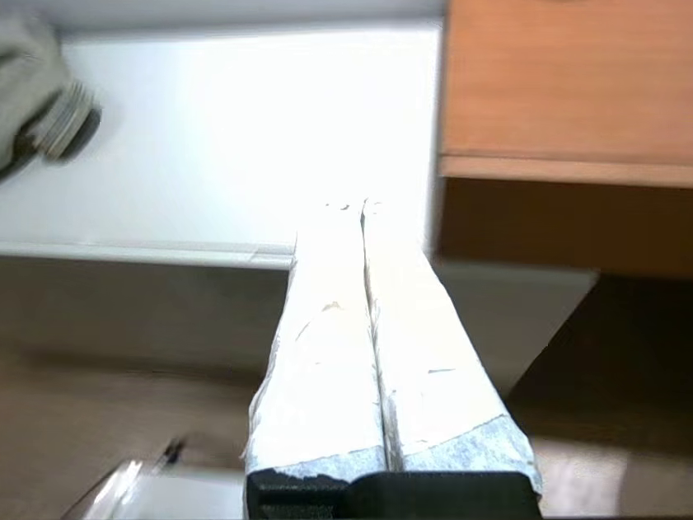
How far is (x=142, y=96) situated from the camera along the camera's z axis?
69.3 centimetres

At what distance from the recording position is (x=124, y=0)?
73.2 centimetres

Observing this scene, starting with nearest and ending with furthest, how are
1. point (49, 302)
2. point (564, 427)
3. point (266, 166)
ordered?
point (266, 166)
point (49, 302)
point (564, 427)

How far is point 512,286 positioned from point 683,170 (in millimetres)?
194

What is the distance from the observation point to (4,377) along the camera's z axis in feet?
3.862

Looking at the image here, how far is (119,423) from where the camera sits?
1107 mm

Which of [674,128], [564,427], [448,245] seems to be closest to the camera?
[674,128]

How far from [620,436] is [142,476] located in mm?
847

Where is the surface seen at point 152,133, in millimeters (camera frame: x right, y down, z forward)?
(-246, -160, 658)

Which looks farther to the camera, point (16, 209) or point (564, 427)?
point (564, 427)

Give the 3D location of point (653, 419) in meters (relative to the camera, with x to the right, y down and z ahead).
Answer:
(0.566, 0.295, 1.025)

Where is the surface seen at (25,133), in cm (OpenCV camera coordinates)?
(-40.2, -15.8, 63.7)

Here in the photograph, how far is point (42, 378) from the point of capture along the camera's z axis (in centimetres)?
116.9

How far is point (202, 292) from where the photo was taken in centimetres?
65.3

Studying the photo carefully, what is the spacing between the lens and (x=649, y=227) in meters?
0.438

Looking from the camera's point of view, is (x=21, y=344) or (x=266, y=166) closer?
(x=266, y=166)

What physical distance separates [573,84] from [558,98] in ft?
0.065

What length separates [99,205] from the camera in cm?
61.3

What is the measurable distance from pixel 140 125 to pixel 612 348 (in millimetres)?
961

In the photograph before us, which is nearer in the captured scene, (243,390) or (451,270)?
(451,270)

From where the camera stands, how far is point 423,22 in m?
0.699

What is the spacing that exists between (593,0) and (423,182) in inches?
8.81

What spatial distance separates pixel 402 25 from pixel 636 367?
2.625 ft
